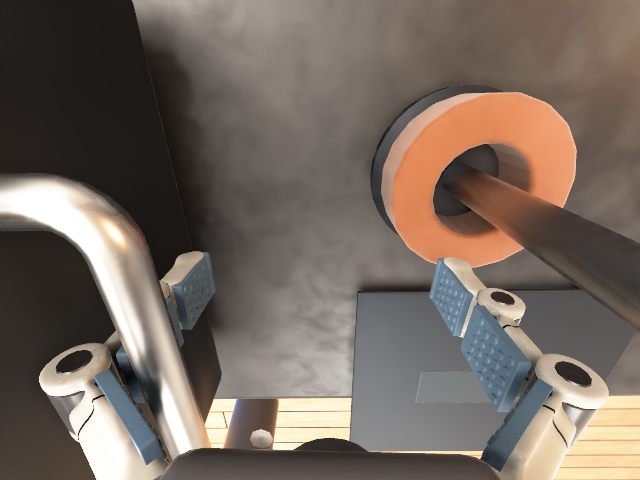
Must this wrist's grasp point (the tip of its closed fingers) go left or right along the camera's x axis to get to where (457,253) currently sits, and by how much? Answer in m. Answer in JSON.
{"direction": "right", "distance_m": 0.083}

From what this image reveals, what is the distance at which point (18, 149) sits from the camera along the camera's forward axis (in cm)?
8.6

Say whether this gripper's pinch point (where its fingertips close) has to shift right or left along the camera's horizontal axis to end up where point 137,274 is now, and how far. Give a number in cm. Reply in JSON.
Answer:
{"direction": "left", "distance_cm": 4.2}

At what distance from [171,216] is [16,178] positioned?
122mm

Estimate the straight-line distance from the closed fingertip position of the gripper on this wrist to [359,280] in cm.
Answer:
11.5

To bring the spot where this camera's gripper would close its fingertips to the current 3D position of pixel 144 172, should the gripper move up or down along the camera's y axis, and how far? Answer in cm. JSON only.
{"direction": "up", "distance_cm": 5.1}

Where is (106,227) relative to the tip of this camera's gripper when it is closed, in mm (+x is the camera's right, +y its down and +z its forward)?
(-45, -19, -81)

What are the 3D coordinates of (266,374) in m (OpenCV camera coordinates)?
(-0.056, 0.141, 0.301)

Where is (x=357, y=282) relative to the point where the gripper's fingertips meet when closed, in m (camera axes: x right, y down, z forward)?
(0.031, 0.021, 0.110)

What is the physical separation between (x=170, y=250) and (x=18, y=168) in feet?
0.295

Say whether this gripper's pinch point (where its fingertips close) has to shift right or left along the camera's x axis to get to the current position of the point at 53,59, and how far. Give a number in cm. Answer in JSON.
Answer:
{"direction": "left", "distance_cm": 9.3}

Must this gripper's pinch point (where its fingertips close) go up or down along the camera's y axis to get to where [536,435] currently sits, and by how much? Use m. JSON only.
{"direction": "down", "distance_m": 0.027}

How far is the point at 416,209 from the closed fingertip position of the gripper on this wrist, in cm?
6.8

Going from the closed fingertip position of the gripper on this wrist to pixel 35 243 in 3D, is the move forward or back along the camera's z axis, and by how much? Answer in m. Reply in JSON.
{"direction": "back", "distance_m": 0.048}

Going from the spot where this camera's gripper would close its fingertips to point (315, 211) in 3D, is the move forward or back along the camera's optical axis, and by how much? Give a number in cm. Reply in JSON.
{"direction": "forward", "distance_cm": 8.1}

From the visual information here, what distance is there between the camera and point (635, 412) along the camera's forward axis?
1.498 meters

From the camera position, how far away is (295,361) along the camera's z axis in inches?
11.49

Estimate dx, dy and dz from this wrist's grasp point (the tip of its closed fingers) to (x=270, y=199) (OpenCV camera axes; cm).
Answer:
(-3.9, -4.7, 7.7)

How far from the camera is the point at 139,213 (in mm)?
143

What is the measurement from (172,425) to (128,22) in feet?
0.569
